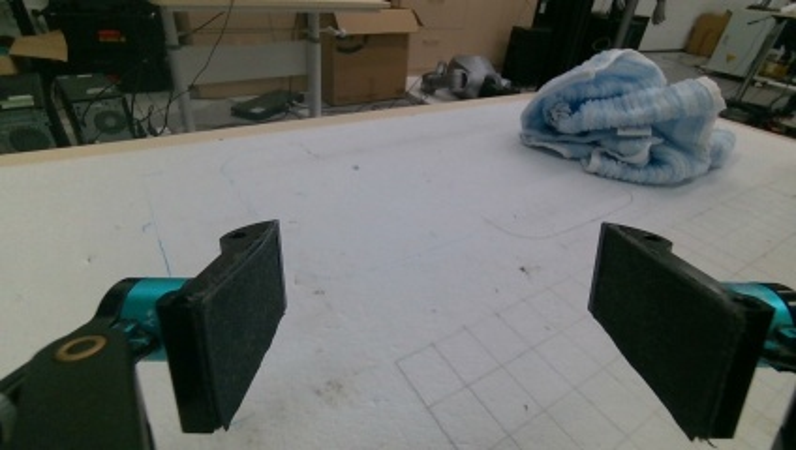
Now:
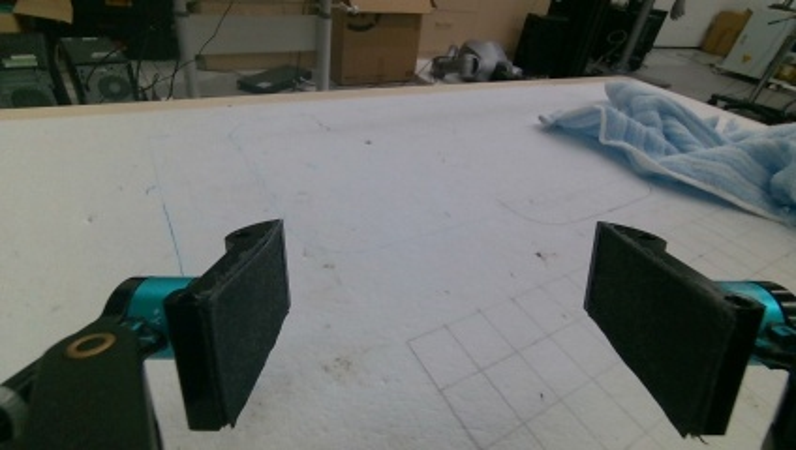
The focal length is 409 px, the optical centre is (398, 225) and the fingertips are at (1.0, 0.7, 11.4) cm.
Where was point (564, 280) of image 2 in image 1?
[547, 292]
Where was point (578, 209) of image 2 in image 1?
[561, 222]
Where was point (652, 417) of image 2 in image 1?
[633, 422]
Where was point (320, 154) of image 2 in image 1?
[309, 182]
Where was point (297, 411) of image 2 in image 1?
[291, 435]
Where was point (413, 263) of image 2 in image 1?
[401, 284]
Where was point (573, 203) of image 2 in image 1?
[556, 216]
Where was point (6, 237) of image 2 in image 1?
[9, 281]
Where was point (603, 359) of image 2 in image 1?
[585, 368]
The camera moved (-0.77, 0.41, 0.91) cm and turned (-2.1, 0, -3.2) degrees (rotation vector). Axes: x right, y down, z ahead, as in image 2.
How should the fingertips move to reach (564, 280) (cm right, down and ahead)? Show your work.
Match in image 1: (547, 292)
Lens distortion: small
Corrected for the turn = (547, 292) rotated by (2.1, 0, 3.2) degrees = (543, 285)
Parallax in x = 543 - 564 = -21 px
Pixels from centre = 543 - 398 = 145 px
Depth = (focal length * move right - pixels from centre * move ahead) / parallax = (409 * (-0.77) - 145 * 0.91) / (-21) = (-314.93 - 131.95) / (-21) = -446.88 / (-21) = 21.3 cm
Right of the camera = (x - centre x) * depth / focal length = (564 - 398) * 21.3 / 409 = 8.6 cm
Down from the camera = (y - centre y) * depth / focal length = (280 - 225) * 21.3 / 409 = 2.9 cm
Offset = (right, down, depth) - fingertips = (8.6, 2.9, 21.3) - (1.0, 0.7, 11.4) = (7.6, 2.2, 9.9) cm
Would closing now pinch that exact spot? no
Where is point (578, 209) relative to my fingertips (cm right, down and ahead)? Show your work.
Match in image 1: (561, 222)
Lens distortion: small
Corrected for the turn = (561, 222) rotated by (2.1, 0, 3.2) degrees = (561, 216)
Parallax in x = 561 - 578 = -17 px
Pixels from centre = 561 - 398 = 163 px
Depth = (focal length * move right - pixels from centre * move ahead) / parallax = (409 * (-0.77) - 163 * 0.91) / (-17) = (-314.93 - 148.33) / (-17) = -463.26 / (-17) = 27.3 cm
Right of the camera = (x - centre x) * depth / focal length = (578 - 398) * 27.3 / 409 = 12.0 cm
Down from the camera = (y - centre y) * depth / focal length = (209 - 225) * 27.3 / 409 = -1.1 cm
Offset = (right, down, depth) - fingertips = (12.0, -1.1, 27.3) - (1.0, 0.7, 11.4) = (11.0, -1.8, 15.9) cm
Would closing now pinch that exact spot? no
